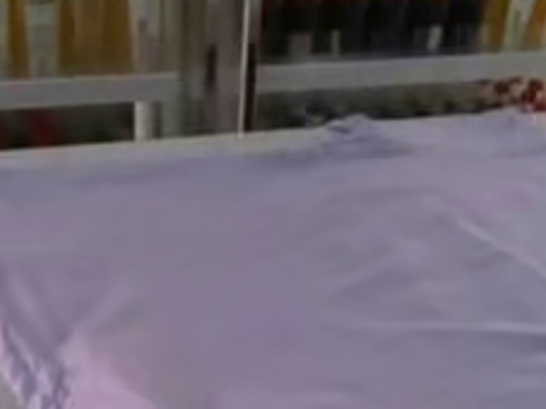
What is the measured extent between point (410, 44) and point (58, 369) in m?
1.09

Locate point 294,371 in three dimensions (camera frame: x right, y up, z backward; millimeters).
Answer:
(9, -76, -360)

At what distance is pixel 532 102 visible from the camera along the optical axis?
1580mm

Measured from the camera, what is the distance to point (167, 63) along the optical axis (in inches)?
45.27

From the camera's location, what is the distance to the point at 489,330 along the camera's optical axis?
41.2 centimetres

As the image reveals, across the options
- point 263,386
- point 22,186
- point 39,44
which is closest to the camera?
point 263,386

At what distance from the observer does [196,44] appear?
1102 mm

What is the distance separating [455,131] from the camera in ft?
2.37

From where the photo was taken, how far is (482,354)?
39.0cm

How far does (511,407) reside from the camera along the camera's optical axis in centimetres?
35.2

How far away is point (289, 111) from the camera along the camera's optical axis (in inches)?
57.39

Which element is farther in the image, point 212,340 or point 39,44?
point 39,44

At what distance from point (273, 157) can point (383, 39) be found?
74.4cm

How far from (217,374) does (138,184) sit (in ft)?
0.74

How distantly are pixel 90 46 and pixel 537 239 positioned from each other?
76.8 cm

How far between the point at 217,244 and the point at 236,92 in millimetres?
636

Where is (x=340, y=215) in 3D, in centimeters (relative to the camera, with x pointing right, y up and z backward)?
(4.2, -0.8, -52.7)

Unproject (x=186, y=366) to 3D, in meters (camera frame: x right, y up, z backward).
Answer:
(-0.039, -0.073, -0.354)

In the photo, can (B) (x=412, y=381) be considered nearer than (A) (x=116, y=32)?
Yes

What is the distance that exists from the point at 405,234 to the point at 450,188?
100 mm

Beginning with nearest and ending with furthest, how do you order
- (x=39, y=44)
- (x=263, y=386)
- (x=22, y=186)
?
1. (x=263, y=386)
2. (x=22, y=186)
3. (x=39, y=44)

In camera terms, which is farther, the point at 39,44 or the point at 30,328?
the point at 39,44

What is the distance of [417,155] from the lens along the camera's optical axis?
2.145ft
